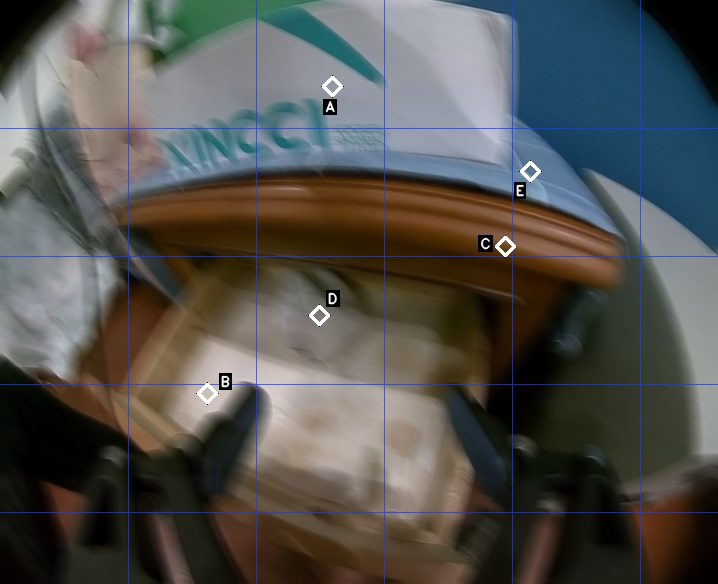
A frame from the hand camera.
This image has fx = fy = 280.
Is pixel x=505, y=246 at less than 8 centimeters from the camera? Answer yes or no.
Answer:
no
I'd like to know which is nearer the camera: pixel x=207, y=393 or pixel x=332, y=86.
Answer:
pixel x=332, y=86
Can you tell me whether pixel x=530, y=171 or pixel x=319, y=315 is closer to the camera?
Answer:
pixel x=530, y=171
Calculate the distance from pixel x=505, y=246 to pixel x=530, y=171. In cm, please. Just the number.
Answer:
8.4
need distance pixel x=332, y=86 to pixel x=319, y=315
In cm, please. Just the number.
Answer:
23.9
